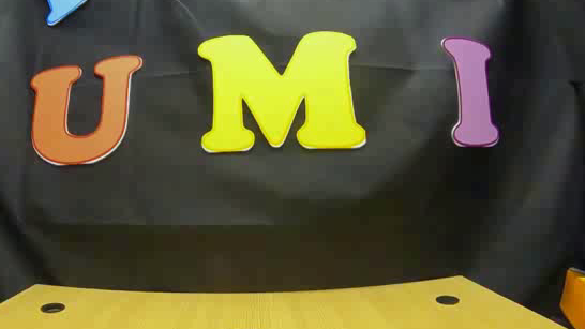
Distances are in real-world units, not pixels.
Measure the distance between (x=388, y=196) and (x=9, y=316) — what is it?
82.3 cm

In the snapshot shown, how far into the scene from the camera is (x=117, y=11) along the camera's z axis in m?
0.729

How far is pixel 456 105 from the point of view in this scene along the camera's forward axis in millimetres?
744

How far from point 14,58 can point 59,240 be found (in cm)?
56.9

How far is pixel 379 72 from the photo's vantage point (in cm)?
76.3

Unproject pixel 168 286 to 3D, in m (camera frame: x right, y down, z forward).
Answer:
(-0.259, 0.293, 0.649)

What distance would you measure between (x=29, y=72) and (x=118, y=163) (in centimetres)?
40.5

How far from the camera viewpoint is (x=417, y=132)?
74.6cm

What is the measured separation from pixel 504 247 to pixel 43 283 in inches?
44.27

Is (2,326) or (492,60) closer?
(2,326)

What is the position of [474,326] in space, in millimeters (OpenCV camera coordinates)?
(319, 280, 454)

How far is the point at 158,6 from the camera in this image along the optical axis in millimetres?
740

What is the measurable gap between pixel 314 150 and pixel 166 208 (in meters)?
0.341

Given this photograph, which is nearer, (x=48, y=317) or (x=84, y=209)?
(x=48, y=317)

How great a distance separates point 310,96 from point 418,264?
0.486 metres

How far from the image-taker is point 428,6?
2.669 feet

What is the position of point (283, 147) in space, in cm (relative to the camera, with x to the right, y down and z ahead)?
(-1.8, -4.1, 71.7)

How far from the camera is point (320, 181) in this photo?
2.344 feet

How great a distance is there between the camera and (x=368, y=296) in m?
0.625

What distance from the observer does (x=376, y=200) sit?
725mm

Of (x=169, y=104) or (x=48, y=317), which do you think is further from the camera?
(x=169, y=104)
